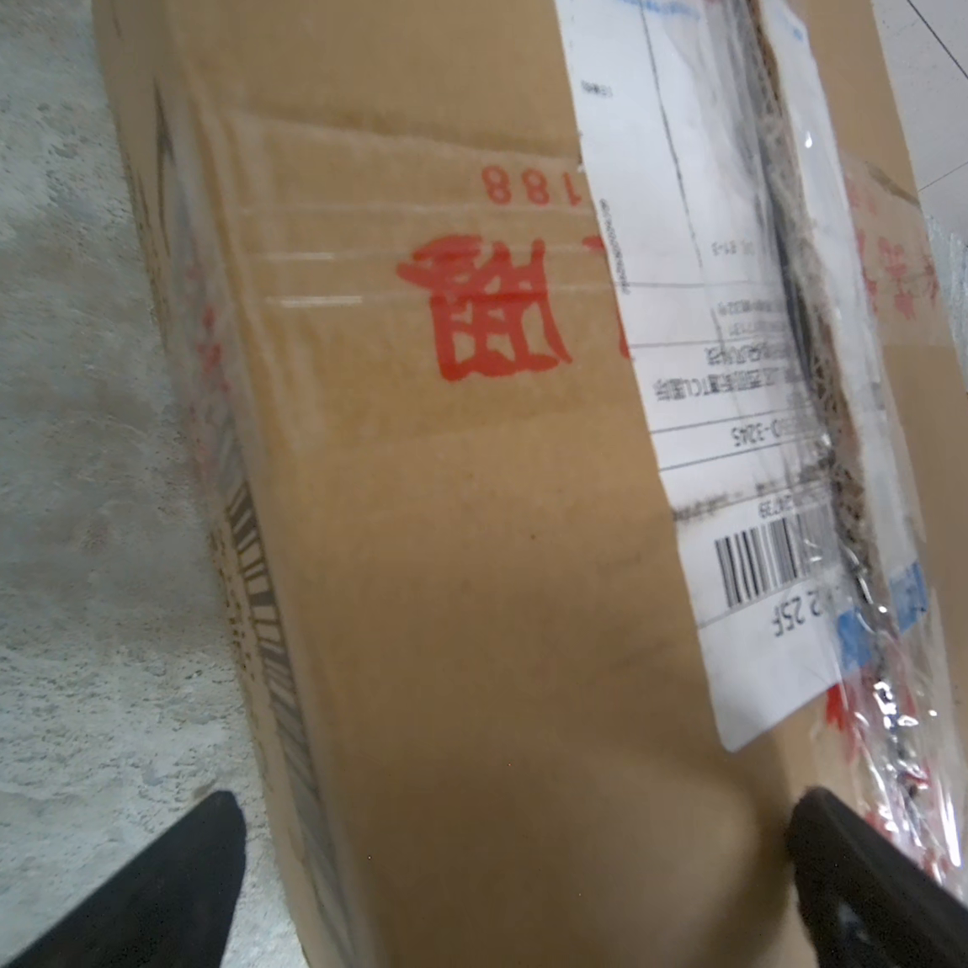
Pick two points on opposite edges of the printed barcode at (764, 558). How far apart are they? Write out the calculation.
Real span ≈ 1.1 cm
Edges: (753, 527), (775, 588)
Apparent span = √((775 - 753)² + (588 - 527)²) = 65 px
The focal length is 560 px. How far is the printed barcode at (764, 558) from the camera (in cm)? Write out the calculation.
Distance from the camera = focal length × real span / apparent span = 560 × 1.1 / 65 = 9.5 cm
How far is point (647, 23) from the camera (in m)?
0.105
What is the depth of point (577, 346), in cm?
8.6
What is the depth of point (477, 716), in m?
0.070
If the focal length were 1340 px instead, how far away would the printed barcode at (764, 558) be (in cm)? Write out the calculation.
Distance from the camera = focal length × real span / apparent span = 1340 × 1.1 / 65 = 22.7 cm
